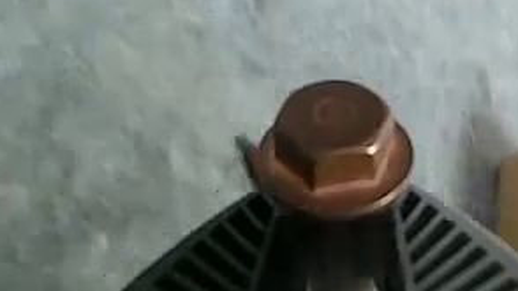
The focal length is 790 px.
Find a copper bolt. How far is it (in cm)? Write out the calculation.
Location: (333, 157)
Edge pixels: (276, 120), (406, 186)
Size in pixels = √((406 - 276)² + (186 - 120)²) = 146 px
Real size ≈ 2.0 cm
Distance = focal length · real size / size in pixels = 790 · 2.0 / 146 = 10.8 cm
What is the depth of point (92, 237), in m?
0.225
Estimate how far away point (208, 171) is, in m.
0.270
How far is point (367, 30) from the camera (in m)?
0.394
